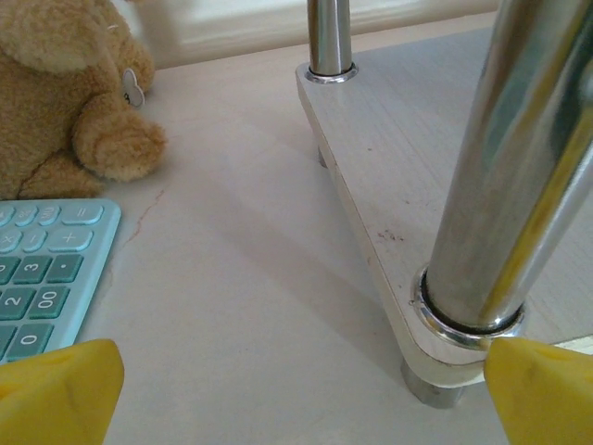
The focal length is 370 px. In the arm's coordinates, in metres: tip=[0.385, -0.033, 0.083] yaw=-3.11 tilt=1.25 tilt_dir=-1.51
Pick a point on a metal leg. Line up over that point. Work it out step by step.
Metal leg: at (433, 396)
Where the gripper would land: (320, 437)
Offset right in the picture ≈ 0.045 m
Offset up in the picture ≈ 0.011 m
Picture right, in the arm's axes = (cos(yaw), sin(yaw)) = (cos(-3.11), sin(-3.11)) = (-1.000, -0.032)
Picture up, in the arm's axes = (-sin(yaw), cos(yaw)) = (0.032, -1.000)
Move = offset right × picture right + offset up × picture up = 0.045 × (-1.000, -0.032) + 0.011 × (0.032, -1.000) = (-0.045, -0.012) m
Target = tip + move = (0.385, -0.033) + (-0.045, -0.012) = (0.340, -0.045) m
Length of the move = √((-0.045)² + (-0.012)²) = 0.047 m
Already lined up (within 0.02 m)? 0.047 ≥ 0.02, so no
